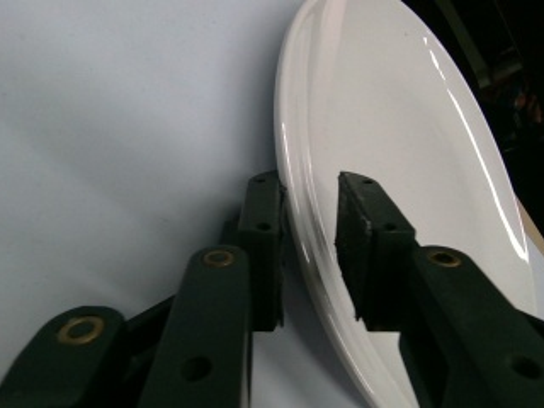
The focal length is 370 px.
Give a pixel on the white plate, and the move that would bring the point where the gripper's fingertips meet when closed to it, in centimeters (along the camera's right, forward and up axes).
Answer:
(400,145), offset (4.5, 5.6, 2.9)

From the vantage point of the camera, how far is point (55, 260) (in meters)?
0.072

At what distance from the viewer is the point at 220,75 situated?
0.111 metres

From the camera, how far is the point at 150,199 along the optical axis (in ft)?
0.286

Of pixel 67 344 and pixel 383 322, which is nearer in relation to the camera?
pixel 67 344

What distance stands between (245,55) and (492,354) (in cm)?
10.8

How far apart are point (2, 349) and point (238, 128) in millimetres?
76

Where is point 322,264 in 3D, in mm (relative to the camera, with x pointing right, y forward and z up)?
(13, 93, -15)

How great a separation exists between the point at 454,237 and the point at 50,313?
0.175 m

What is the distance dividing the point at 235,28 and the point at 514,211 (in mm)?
186

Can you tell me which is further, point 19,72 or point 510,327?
point 19,72

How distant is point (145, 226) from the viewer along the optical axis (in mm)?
85

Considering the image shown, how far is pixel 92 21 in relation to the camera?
0.089 m

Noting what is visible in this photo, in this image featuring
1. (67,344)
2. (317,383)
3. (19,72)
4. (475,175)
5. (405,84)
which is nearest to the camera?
(67,344)

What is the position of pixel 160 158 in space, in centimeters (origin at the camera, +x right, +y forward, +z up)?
(-2.7, 9.2, 1.1)

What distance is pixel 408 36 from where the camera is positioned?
18.5 cm

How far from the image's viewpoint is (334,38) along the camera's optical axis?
5.70 inches

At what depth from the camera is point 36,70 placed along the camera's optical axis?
0.255ft
